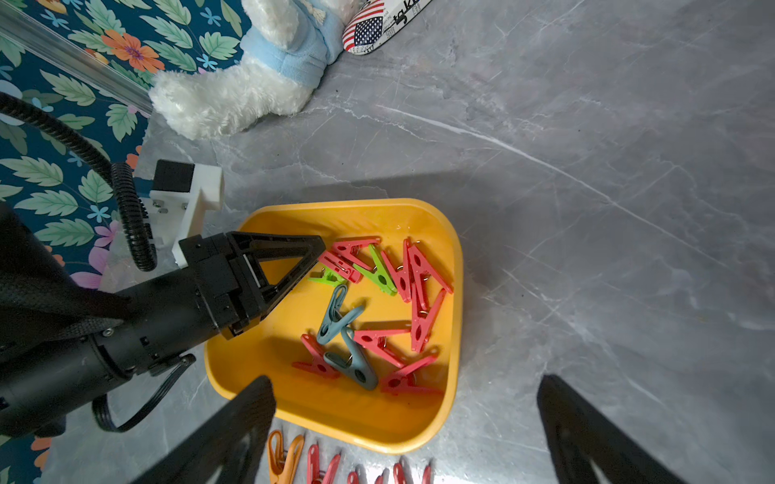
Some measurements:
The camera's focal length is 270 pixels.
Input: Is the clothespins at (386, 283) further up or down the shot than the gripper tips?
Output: up
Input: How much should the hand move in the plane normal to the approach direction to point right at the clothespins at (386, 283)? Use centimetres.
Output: left: 1.4 cm and down: 6.9 cm
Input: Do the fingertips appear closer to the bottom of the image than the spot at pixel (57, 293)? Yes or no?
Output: yes
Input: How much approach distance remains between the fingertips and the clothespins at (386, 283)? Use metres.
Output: 0.154 m
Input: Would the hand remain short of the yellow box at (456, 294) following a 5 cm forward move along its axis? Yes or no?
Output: yes
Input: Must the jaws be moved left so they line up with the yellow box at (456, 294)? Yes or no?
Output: no
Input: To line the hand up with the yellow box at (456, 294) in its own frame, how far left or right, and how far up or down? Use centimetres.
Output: right: 3.7 cm and down: 2.5 cm
